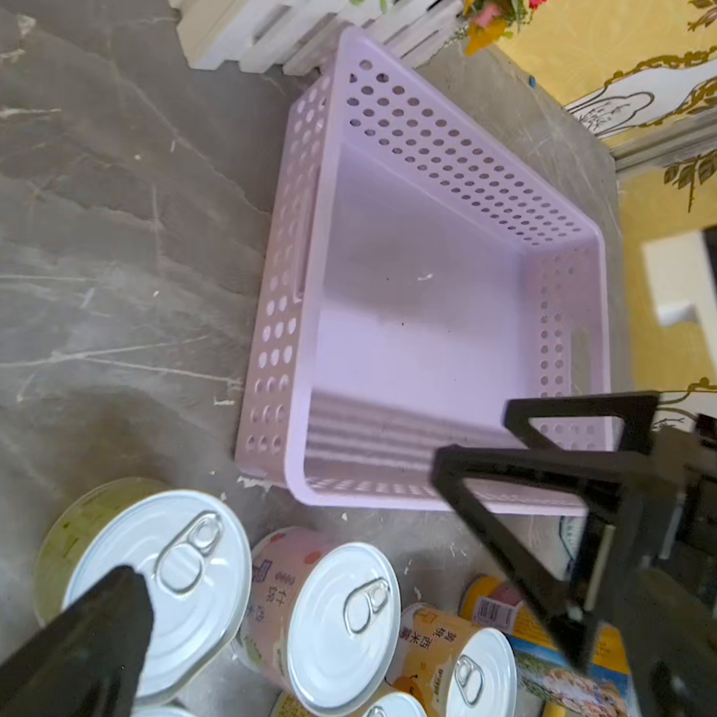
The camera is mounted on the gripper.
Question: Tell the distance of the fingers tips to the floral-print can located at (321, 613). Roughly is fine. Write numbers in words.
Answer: eighteen centimetres

